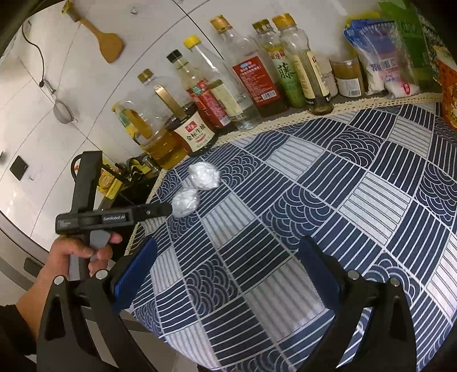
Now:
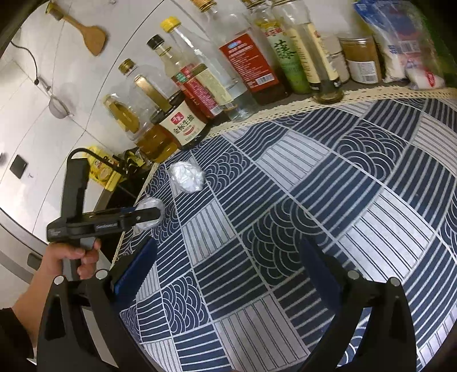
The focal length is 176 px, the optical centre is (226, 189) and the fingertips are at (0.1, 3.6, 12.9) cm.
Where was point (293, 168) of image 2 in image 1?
[297, 164]
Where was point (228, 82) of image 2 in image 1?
[238, 96]
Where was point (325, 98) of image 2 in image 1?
[318, 110]
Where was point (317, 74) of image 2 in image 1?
[312, 91]
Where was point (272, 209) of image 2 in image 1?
[284, 194]
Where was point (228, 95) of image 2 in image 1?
[238, 107]
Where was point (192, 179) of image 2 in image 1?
[211, 177]
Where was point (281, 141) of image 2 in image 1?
[285, 145]
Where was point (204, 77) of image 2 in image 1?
[218, 91]
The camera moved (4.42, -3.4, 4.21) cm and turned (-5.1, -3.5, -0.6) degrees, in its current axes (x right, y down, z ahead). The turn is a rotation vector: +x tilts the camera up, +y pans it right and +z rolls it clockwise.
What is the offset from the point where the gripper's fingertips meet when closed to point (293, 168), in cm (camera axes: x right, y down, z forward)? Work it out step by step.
Same point in image 1: (297, 164)
Lens distortion: too large to triangulate
Estimated depth: about 19.5 cm
Right of the camera: about 7.9 cm
Down from the camera: about -2.5 cm
From the fingertips = (right, down, depth) - fingertips = (7.9, -2.5, 19.5) - (0.1, 3.6, 12.9) = (7.8, -6.1, 6.6) cm
Between the fingers? no
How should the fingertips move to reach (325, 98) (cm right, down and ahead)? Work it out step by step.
Same point in image 1: (318, 110)
Lens distortion: too large to triangulate
Estimated depth: about 20.4 cm
Right of the camera: about 14.6 cm
Down from the camera: about -13.5 cm
From the fingertips = (right, down, depth) - fingertips = (14.6, -13.5, 20.4) - (0.1, 3.6, 12.9) = (14.5, -17.1, 7.5) cm
Between the fingers? no
